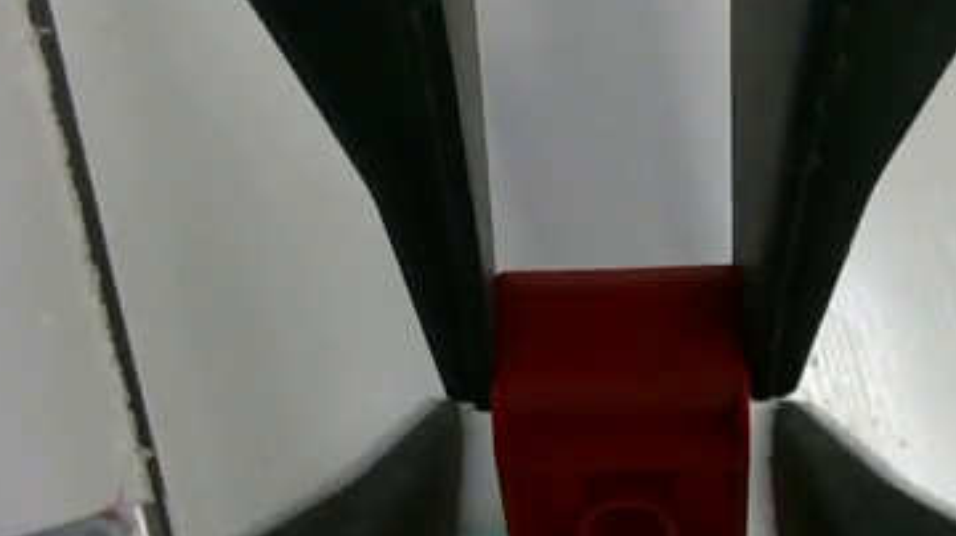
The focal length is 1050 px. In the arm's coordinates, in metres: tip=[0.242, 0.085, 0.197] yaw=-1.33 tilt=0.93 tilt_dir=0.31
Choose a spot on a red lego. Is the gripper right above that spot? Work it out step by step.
Red lego: pixel (620, 383)
Where the gripper would land: (615, 430)
Offset right in the picture ~ 0.003 m
Offset up in the picture ~ 0.008 m
Picture right, in the arm's axes = (cos(yaw), sin(yaw)) = (cos(-1.33), sin(-1.33)) = (0.238, -0.971)
Picture up, in the arm's axes = (-sin(yaw), cos(yaw)) = (0.971, 0.238)
Move = offset right * picture right + offset up * picture up = 0.003 * (0.238, -0.971) + 0.008 * (0.971, 0.238) = (0.008, -0.001) m
New position = tip + move = (0.242, 0.085) + (0.008, -0.001) = (0.250, 0.084) m
Length of the move = sqrt(0.008**2 + (-0.001)**2) = 0.008 m
Lined up (within 0.02 m)? 0.008 < 0.02, so yes
